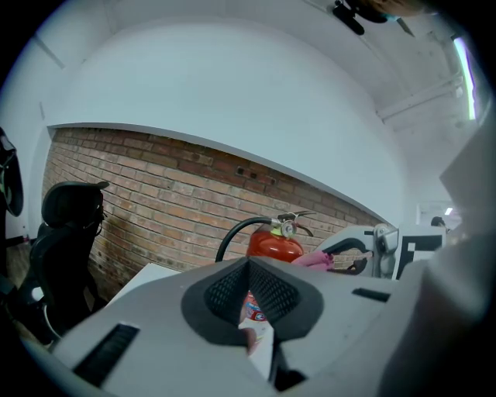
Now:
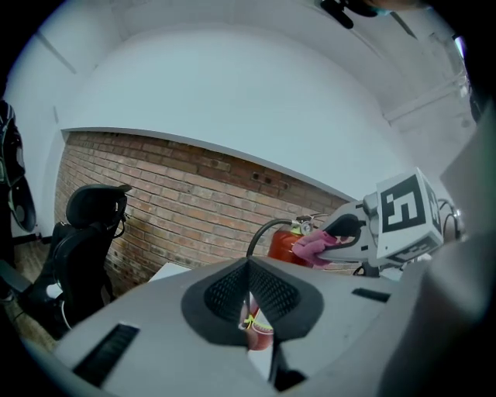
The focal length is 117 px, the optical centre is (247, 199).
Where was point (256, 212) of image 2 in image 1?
[241, 210]
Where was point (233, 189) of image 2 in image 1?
[216, 185]
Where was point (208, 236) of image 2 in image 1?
[190, 235]
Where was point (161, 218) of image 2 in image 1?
[141, 216]
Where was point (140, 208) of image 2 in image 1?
[120, 206]
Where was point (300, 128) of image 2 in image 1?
[288, 119]
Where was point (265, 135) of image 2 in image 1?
[249, 126]
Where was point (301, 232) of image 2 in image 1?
[282, 233]
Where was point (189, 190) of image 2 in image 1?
[169, 186]
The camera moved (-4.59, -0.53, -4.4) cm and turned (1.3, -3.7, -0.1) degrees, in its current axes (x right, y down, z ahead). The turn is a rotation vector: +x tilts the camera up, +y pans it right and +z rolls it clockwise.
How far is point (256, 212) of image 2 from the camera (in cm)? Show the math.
Match in image 1: (241, 210)
Lens distortion: small
Without the rotation = (241, 210) rotated by (-1.3, 3.7, 0.1) degrees = (249, 213)
Disparity in x = 249 − 256 = -7 px, too small to triangulate
Depth by eye ≈ 66.7 cm
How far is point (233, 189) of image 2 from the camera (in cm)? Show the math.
Match in image 1: (216, 185)
Lens distortion: small
Without the rotation = (216, 185) rotated by (-1.3, 3.7, 0.1) degrees = (224, 188)
Disparity in x = 224 − 233 = -9 px, too small to triangulate
Depth by eye ≈ 65.1 cm
